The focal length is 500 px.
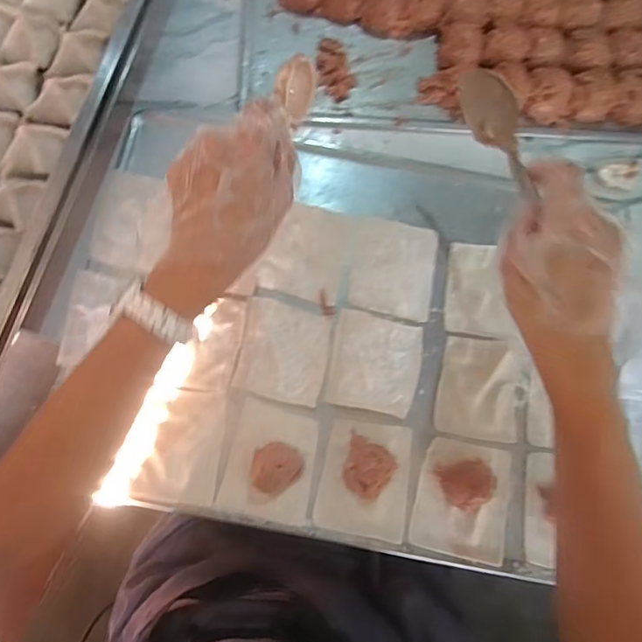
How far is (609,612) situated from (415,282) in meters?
0.260

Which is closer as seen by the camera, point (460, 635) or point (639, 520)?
point (639, 520)

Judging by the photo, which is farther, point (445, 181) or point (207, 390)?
point (445, 181)

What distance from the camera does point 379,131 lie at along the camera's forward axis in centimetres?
47.7

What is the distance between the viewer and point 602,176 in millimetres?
494

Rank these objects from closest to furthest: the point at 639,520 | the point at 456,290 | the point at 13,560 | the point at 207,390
1. the point at 13,560
2. the point at 639,520
3. the point at 207,390
4. the point at 456,290

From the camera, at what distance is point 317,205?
453 millimetres

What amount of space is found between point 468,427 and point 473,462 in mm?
30

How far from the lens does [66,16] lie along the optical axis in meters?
0.415

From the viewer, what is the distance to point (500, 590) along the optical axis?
1.589 feet

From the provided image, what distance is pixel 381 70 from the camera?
19.40 inches

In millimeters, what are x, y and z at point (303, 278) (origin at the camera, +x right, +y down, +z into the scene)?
(-18, -35, 428)

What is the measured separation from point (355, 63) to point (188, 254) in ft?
0.999

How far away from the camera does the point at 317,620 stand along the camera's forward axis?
0.356 m

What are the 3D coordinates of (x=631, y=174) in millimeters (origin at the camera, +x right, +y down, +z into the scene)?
(273, -129, 489)

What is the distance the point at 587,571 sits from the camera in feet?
0.949

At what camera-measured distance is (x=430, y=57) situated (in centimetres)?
50.7

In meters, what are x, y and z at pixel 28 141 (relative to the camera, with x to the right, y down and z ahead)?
(-0.227, -0.138, 0.364)

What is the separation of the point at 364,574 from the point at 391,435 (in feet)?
0.491

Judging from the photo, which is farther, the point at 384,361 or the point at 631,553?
the point at 384,361

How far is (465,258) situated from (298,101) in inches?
7.68

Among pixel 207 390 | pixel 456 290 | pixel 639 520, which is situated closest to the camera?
pixel 639 520

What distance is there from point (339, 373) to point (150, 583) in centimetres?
25.7
